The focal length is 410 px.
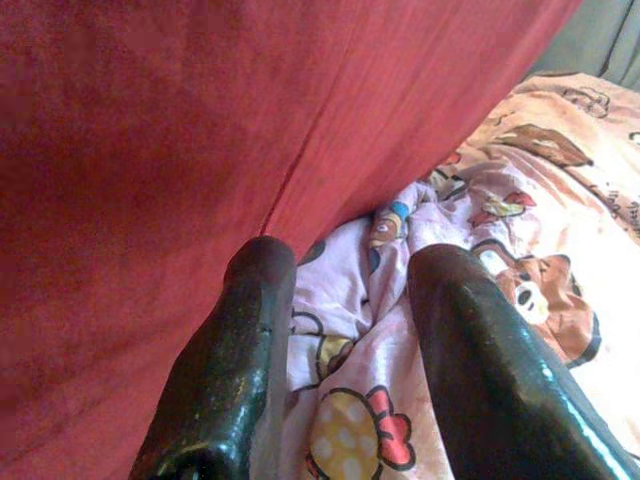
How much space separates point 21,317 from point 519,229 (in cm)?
62.9

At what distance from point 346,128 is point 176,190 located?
90 millimetres

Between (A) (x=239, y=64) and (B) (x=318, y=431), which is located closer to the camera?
(A) (x=239, y=64)

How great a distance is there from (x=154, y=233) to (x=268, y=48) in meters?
0.05

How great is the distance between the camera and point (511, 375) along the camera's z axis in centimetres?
5.8

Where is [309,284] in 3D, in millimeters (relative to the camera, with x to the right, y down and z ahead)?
(-9, 43, 386)

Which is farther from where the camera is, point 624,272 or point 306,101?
point 624,272

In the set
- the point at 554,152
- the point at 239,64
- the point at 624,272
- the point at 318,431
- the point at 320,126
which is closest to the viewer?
the point at 239,64

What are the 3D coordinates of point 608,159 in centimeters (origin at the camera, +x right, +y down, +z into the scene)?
(60.1, -16.7, 81.7)

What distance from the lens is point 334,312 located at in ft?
1.21

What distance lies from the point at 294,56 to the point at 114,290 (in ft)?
0.24

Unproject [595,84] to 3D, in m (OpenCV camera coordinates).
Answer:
(0.757, -0.425, 1.077)

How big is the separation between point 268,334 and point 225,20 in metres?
0.06

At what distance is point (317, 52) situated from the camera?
0.10 metres

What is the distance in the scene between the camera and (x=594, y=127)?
931 mm

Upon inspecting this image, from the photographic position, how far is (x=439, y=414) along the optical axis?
8.2 cm

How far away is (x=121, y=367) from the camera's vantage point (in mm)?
133

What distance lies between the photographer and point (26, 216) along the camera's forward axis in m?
0.07

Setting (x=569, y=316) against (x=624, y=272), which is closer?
(x=569, y=316)

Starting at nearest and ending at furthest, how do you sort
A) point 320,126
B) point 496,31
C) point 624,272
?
1. point 320,126
2. point 496,31
3. point 624,272

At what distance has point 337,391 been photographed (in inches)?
12.73

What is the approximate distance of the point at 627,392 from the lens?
1.372 feet

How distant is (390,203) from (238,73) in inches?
18.17
